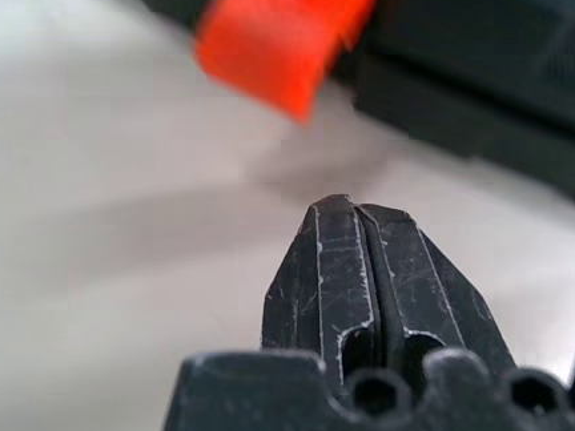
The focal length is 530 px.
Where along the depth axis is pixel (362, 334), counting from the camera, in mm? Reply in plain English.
The camera depth at pixel (362, 334) is 61 millimeters.
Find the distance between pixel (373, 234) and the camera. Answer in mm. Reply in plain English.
From the lens, pixel (373, 234) is about 77 millimeters away.
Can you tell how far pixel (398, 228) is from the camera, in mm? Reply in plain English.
Judging by eye, pixel (398, 228) is 78 millimeters from the camera.
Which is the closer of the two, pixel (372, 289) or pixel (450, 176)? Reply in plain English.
Between pixel (372, 289) and pixel (450, 176), the one more in the foreground is pixel (372, 289).
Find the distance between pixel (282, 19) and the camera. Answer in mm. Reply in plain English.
The depth of pixel (282, 19) is 107 millimeters.
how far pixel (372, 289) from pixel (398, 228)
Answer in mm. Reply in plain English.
In the real scene, pixel (372, 289) and pixel (398, 228) are separated by 15 millimeters, point to point.
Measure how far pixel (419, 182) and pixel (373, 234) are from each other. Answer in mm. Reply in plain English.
Pixel (373, 234) lies at a distance from pixel (419, 182) of about 74 millimeters.
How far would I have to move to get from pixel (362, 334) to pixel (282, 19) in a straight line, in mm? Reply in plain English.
The distance from pixel (362, 334) to pixel (282, 19) is 72 millimeters.
